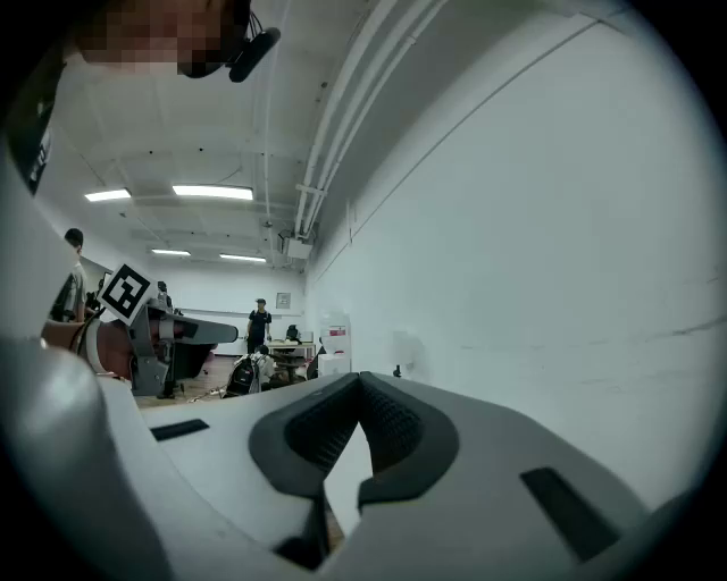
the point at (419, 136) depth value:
95.9 centimeters.
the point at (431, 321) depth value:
82.9 centimeters.
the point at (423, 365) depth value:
83.4 centimeters.
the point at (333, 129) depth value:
195.7 centimeters.
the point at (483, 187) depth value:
57.9 centimeters.
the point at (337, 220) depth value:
273.1 centimeters.
